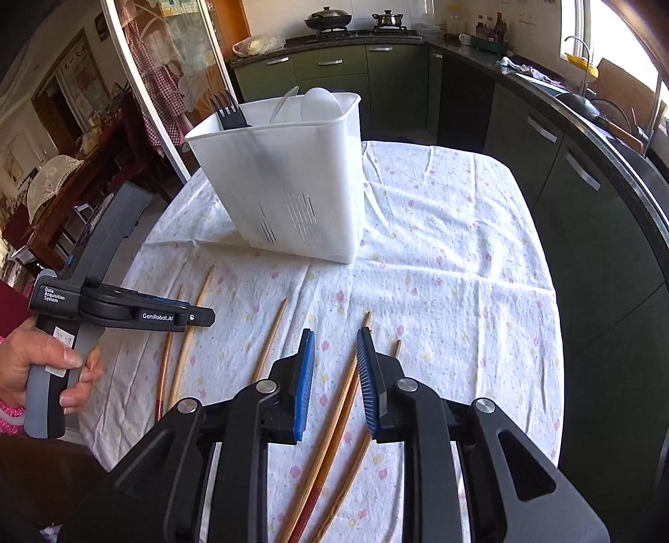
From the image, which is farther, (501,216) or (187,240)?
(187,240)

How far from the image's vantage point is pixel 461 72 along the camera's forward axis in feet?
2.56

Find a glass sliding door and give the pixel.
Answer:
(167, 84)

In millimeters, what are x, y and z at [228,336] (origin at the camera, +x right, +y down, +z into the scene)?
(-105, 62, 243)

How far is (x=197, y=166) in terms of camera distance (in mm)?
1080

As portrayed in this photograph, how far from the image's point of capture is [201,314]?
8.76 inches

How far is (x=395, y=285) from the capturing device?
0.25 metres

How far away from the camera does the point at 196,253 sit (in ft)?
1.03

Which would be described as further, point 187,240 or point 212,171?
point 187,240

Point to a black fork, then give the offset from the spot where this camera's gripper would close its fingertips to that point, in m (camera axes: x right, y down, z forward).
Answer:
[228, 112], offset (-0.102, -0.194, 0.068)

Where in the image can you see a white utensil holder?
(289, 183)

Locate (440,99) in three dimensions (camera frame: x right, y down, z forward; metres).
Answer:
(0.632, -1.032, 1.149)

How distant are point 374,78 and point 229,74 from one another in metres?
0.97

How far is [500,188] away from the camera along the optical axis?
0.31m

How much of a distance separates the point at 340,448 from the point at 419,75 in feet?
6.15

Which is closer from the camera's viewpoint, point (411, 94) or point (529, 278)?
point (529, 278)

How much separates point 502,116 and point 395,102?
3.525 feet

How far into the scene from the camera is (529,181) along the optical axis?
546mm

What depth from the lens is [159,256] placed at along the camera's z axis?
32.9cm

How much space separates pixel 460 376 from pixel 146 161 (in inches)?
76.78
